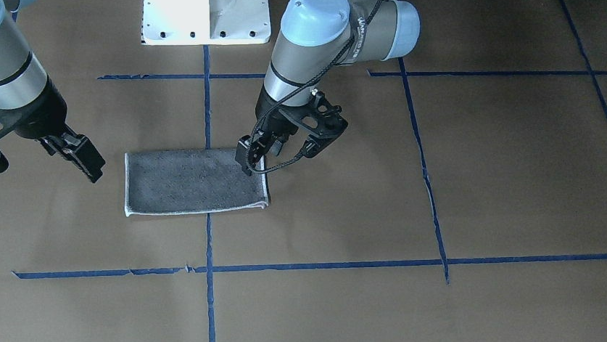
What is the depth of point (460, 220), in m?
0.889
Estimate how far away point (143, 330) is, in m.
0.788
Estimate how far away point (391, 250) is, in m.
0.856
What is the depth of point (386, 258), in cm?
85.4
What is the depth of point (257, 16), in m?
1.044
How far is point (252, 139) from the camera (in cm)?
75.5
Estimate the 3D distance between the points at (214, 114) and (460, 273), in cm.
52.5
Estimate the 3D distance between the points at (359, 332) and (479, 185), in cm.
36.6
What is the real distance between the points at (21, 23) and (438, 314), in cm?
97.4
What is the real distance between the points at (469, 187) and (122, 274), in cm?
63.7
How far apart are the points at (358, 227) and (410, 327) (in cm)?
18.6
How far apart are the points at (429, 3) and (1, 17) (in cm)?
92.9
